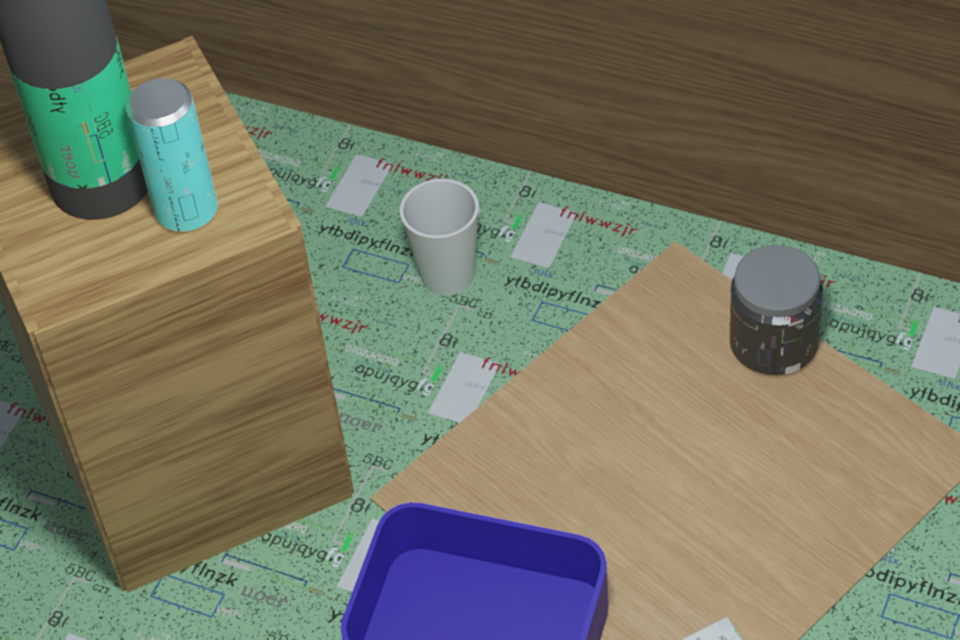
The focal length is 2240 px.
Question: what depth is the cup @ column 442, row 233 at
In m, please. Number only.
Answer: 2.32

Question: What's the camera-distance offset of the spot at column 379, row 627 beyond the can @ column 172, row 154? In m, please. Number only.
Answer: 0.27

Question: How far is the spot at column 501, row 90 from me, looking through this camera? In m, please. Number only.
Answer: 3.71

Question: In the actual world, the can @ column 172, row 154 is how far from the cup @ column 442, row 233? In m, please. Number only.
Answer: 0.57

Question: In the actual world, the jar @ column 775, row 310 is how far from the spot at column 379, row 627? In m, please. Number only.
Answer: 0.48

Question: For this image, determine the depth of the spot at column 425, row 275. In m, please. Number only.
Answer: 2.29

